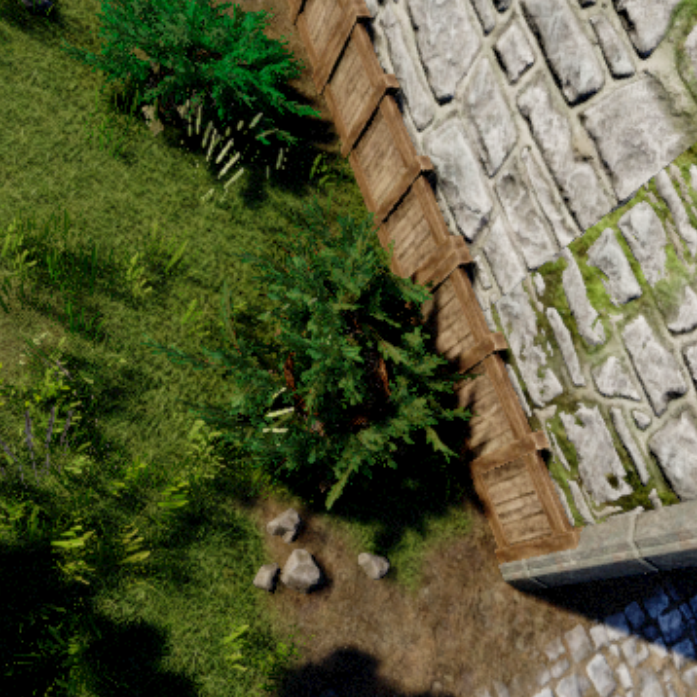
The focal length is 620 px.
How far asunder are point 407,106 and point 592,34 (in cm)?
237

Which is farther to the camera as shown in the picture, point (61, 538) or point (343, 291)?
point (343, 291)

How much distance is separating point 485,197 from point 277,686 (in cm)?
472

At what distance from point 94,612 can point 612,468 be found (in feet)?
14.0

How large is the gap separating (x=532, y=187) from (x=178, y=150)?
3.61 meters

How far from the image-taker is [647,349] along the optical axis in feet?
15.3

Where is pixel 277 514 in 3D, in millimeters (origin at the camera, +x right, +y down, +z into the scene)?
(-618, 1504, 5485)

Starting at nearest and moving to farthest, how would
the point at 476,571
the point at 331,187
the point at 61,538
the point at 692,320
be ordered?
the point at 692,320
the point at 61,538
the point at 476,571
the point at 331,187

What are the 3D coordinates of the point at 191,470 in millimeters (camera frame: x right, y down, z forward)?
(-1329, 1068, 5366)

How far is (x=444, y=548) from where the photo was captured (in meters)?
6.00

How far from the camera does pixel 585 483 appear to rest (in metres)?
5.34

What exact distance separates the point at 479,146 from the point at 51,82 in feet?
13.7

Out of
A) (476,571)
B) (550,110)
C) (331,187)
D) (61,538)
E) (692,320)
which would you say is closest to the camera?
(692,320)

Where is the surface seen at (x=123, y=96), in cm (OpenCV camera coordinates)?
(-212, -237, 635)

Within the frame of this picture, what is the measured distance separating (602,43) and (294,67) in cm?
359

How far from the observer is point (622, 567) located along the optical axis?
489cm

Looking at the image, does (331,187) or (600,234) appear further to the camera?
(331,187)

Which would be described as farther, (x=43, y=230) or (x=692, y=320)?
(x=43, y=230)

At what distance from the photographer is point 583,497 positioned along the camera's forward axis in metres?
5.38

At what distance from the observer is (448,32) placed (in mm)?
6175

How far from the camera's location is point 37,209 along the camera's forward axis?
5.84 m

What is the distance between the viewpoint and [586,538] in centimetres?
519

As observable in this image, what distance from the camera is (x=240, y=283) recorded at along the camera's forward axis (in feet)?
20.9
